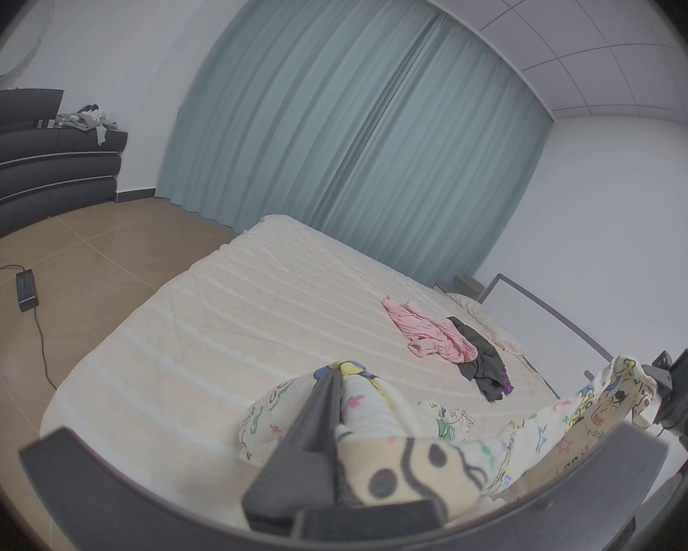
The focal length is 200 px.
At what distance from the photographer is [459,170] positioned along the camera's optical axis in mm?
1515

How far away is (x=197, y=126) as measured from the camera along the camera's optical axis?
119.6 cm

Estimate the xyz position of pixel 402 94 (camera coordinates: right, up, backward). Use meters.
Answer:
(0.472, 1.444, -1.224)

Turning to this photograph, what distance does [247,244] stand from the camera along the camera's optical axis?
0.679 metres

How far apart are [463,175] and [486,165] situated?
297 mm

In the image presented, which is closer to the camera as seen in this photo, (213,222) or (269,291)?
(269,291)

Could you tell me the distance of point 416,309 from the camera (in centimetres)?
73.7

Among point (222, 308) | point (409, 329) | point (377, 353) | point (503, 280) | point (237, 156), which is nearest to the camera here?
point (222, 308)

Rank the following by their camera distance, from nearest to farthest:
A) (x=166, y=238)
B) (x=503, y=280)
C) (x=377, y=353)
(x=377, y=353), (x=166, y=238), (x=503, y=280)

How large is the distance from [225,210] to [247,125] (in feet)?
2.425

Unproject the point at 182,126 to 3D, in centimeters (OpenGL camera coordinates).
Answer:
(-138.4, 126.4, -116.5)

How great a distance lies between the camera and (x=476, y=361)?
0.646 meters

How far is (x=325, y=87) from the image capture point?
1.188m

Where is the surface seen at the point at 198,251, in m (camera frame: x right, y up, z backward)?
(-0.974, 0.156, -1.166)

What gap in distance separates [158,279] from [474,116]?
2612 mm

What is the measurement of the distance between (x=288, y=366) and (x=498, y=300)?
1.976m

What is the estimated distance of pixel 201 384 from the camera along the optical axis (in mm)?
226

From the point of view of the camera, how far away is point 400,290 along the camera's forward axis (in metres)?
1.111

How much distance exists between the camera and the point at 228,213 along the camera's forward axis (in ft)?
5.153

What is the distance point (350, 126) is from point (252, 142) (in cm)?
78.7

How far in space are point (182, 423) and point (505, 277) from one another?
223.3cm

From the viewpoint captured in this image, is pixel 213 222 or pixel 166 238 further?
pixel 213 222
